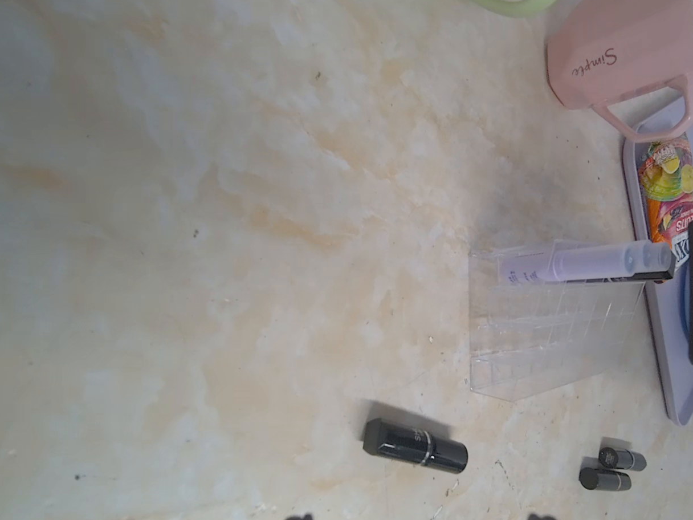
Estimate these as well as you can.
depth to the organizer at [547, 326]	30 centimetres
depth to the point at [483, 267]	27 centimetres
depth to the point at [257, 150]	20 centimetres
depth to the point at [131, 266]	17 centimetres
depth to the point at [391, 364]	23 centimetres
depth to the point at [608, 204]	37 centimetres
